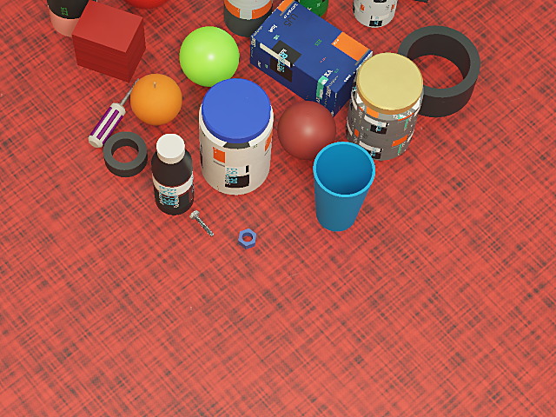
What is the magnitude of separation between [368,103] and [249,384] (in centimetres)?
33.5

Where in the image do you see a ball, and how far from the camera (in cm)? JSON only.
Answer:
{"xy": [306, 129], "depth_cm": 150.2}

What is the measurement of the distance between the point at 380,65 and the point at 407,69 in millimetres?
29

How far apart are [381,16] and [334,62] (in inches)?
4.39

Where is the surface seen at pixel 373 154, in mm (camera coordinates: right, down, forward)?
(111, -64, 1543)

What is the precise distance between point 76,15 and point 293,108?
0.29m

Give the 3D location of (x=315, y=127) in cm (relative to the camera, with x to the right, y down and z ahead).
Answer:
(4.3, -9.3, 150.4)

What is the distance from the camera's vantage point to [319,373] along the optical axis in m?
1.45

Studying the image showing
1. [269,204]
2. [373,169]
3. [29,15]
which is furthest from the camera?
[29,15]

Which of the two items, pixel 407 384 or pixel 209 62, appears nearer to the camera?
pixel 407 384

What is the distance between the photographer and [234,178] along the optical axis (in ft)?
4.89

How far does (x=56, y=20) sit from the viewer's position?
1.60m

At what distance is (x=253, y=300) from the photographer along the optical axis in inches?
58.31

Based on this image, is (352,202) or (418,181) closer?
(352,202)

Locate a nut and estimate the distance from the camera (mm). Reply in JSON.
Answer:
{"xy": [247, 234], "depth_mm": 1510}

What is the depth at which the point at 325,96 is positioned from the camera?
5.093 feet

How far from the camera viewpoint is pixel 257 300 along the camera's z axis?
1481 millimetres

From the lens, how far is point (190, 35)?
1.56 m

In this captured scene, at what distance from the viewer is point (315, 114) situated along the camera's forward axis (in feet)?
4.95
